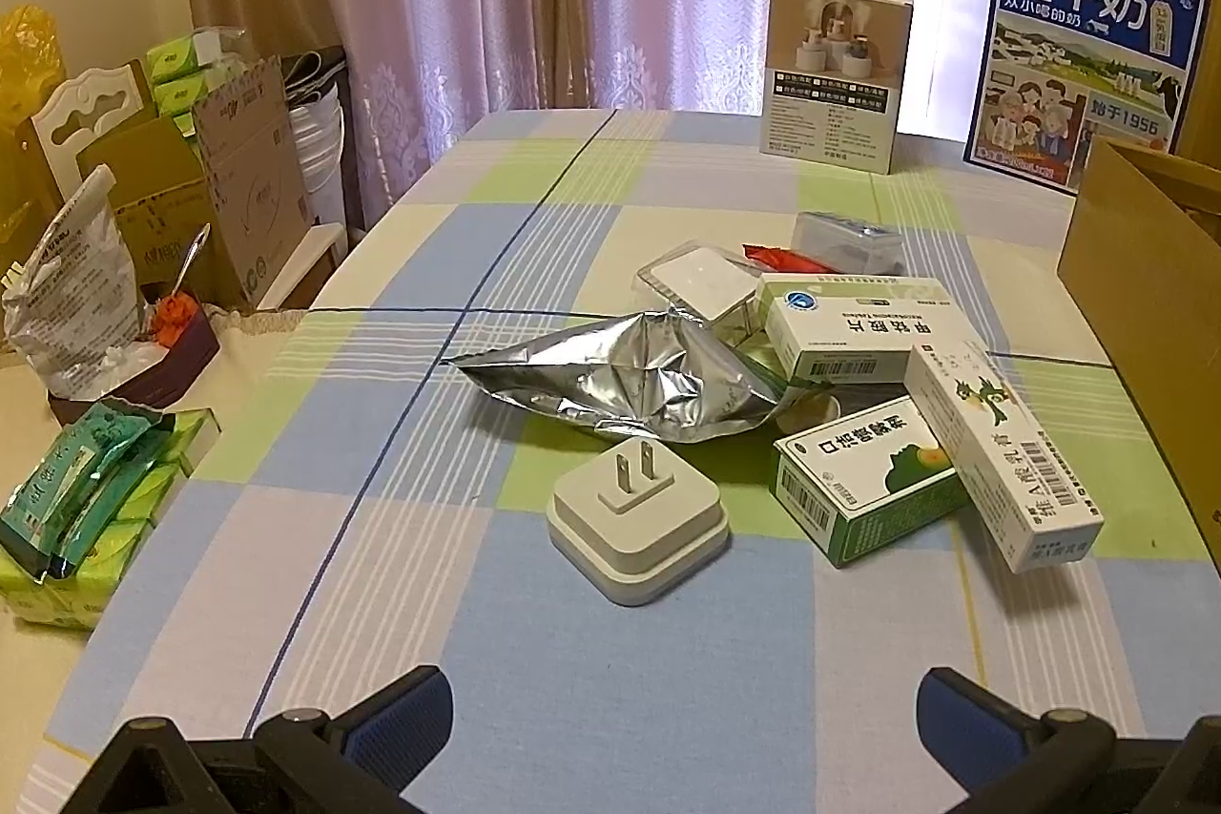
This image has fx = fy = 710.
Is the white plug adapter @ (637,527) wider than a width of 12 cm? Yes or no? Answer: No.
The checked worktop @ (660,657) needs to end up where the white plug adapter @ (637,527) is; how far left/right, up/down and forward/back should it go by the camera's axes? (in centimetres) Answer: Left by 0.9 cm, up by 5.0 cm, forward by 0.8 cm.
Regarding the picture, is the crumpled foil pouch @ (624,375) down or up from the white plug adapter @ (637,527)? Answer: Up.
